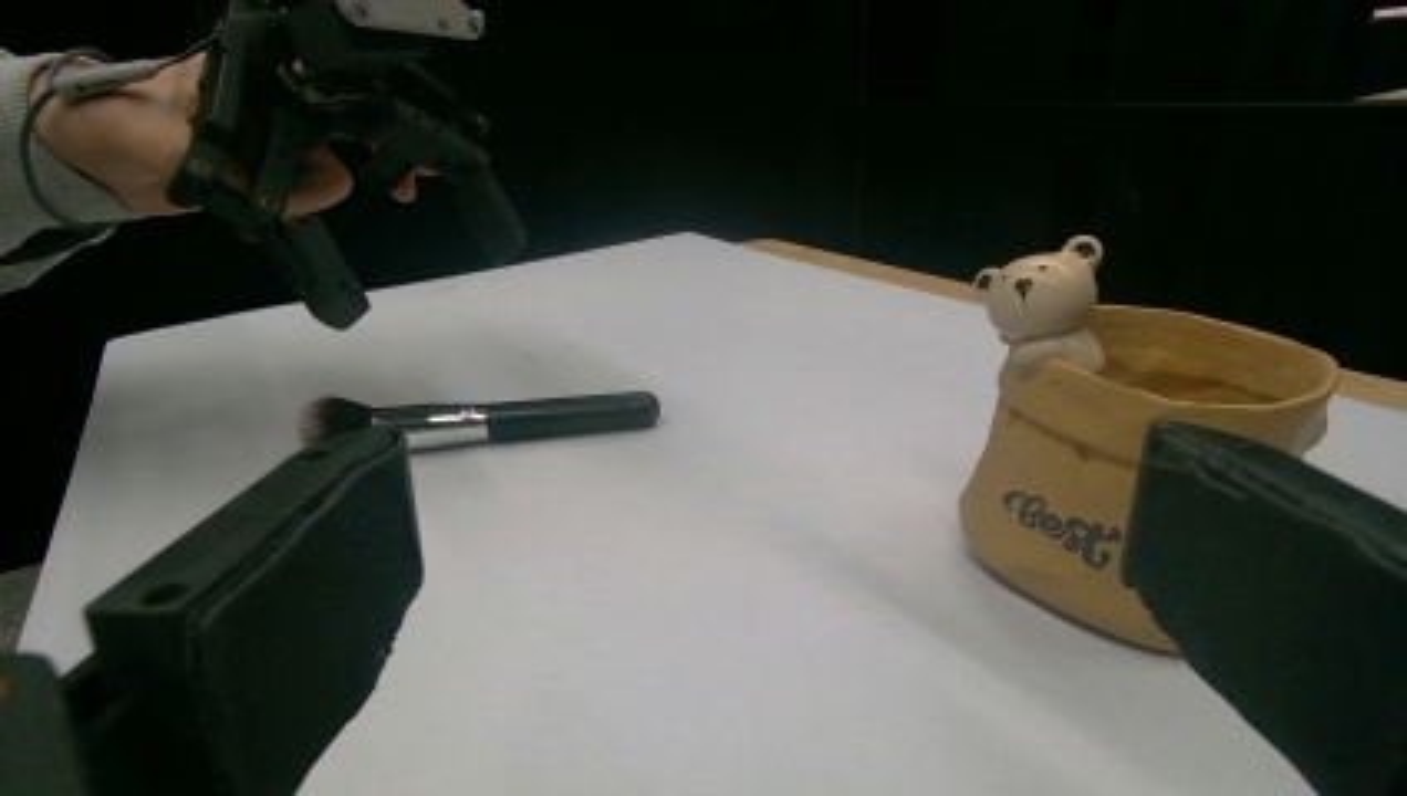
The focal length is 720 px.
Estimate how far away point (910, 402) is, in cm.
35.4
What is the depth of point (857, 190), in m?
1.588
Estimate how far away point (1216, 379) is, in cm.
21.4
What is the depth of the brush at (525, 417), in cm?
32.0
